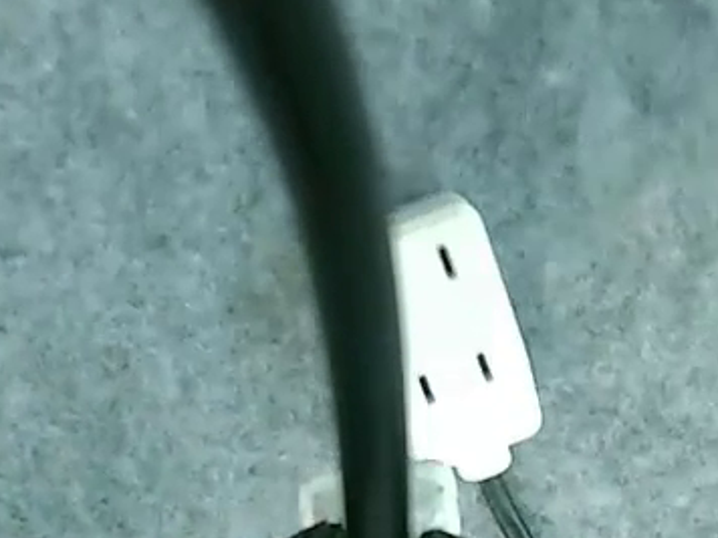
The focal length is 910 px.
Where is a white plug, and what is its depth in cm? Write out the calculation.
Position in the image: (470, 381)
Endpoints: (452, 195), (480, 479)
Size in the image = sqrt((480 - 452)^2 + (479 - 195)^2) = 285 px
Actual size ≈ 5.7 cm
Distance = focal length * actual size / size in the image = 910 * 5.7 / 285 = 18.2 cm
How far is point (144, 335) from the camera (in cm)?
17.8
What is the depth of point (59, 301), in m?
0.173
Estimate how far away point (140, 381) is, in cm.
18.0
